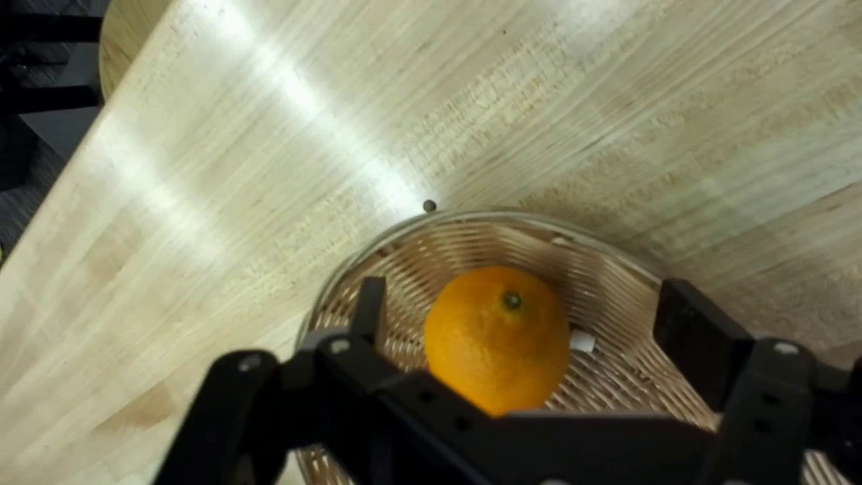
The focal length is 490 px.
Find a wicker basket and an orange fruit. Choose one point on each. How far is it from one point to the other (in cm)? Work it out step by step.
Wicker basket: pixel (621, 378), depth ≈ 21.5 cm
Orange fruit: pixel (495, 320), depth ≈ 18.2 cm
Difference in the image plane ≈ 6.6 cm
Depth difference = 21.5 - 18.2 = 3.3 cm
Straight-line distance = sqrt(difference in the image plane^2 + depth difference^2) = sqrt(6.6^2 + 3.3^2) = 7.4 cm
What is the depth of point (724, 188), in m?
0.180
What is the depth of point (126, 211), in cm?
32.3
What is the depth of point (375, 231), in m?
0.248
